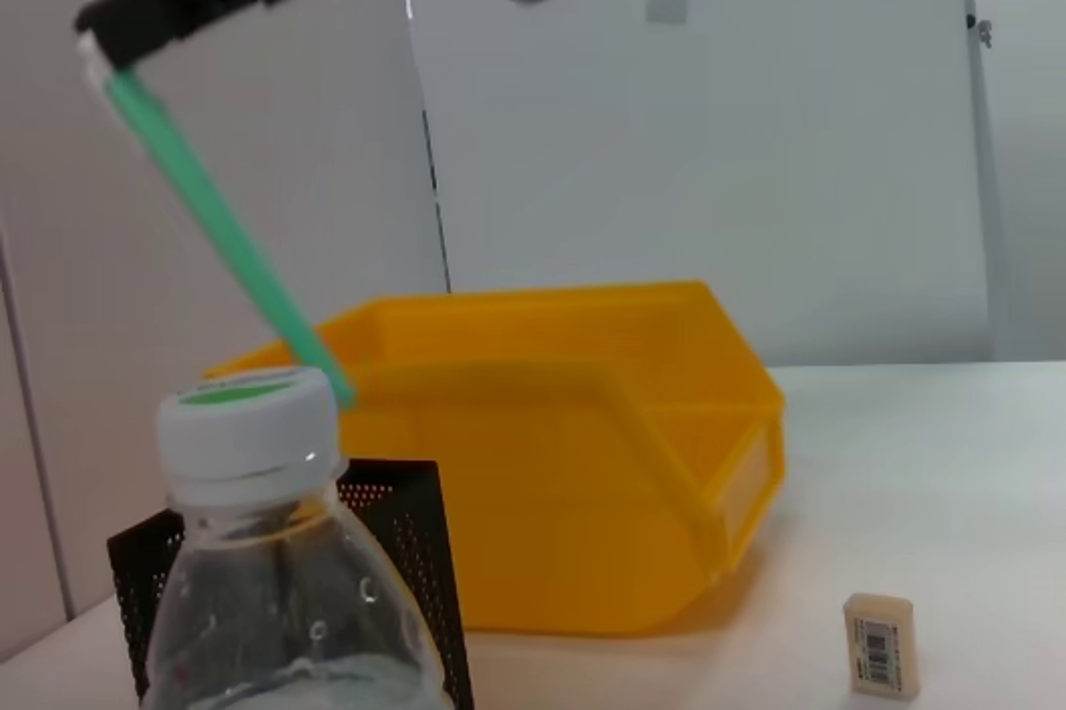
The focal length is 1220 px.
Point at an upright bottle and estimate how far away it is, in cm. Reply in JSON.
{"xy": [254, 548], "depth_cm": 22.7}
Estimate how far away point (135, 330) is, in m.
0.633
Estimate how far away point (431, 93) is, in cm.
92.1
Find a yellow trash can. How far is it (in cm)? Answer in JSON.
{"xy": [604, 451], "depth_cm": 46.8}
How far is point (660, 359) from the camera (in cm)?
58.8
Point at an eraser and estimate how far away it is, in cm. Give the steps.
Pixel: (879, 642)
Opposite edges: (847, 648), (915, 644)
Apparent span = √((915 − 847)² + (648 − 644)²) = 68 px
Real span ≈ 2.4 cm
Depth = focal length × real span ÷ apparent span = 1220 × 2.4 ÷ 68 = 43.1 cm
